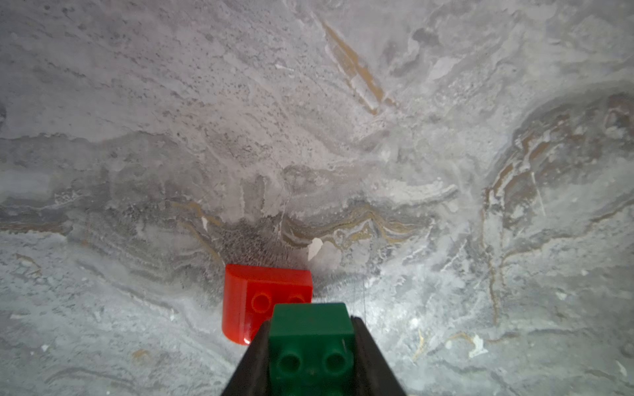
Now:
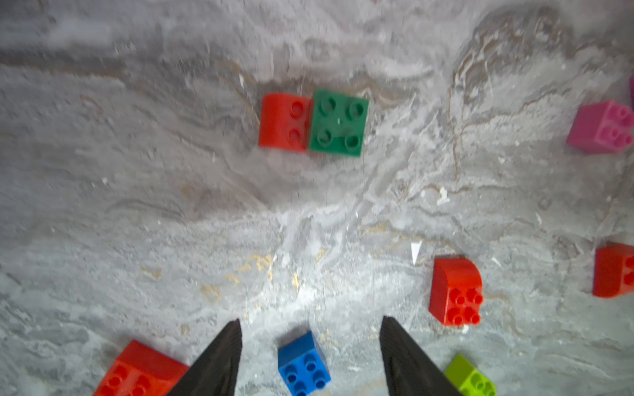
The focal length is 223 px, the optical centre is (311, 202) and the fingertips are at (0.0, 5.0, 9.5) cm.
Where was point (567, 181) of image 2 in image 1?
out of view
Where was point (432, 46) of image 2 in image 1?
[455, 159]
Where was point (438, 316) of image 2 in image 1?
out of view
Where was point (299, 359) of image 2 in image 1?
out of view
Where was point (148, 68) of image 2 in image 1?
[92, 218]
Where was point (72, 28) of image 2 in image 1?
[8, 181]
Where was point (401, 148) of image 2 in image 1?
[416, 289]
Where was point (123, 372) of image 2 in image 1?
out of view
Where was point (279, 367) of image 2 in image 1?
out of view
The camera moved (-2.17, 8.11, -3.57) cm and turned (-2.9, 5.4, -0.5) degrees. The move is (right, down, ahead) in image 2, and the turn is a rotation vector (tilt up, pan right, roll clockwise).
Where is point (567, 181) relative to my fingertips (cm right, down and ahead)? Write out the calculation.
Match in image 1: out of view, so can't triangulate
Estimated depth ≈ 20.1 cm
Right of the camera ≈ 23.3 cm
Down from the camera ≈ -1.8 cm
Offset = (right, down, depth) − fingertips = (23.3, -1.8, 20.1) − (0.0, 5.0, 9.5) = (23.3, -6.8, 10.6) cm
Between the fingers? no
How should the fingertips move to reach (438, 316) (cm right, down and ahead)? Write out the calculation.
Match in image 1: out of view, so can't triangulate
Estimated depth ≈ 18.7 cm
Right of the camera ≈ 10.7 cm
Down from the camera ≈ 9.0 cm
Offset = (right, down, depth) − fingertips = (10.7, 9.0, 18.7) − (0.0, 5.0, 9.5) = (10.7, 4.0, 9.2) cm
Between the fingers? no
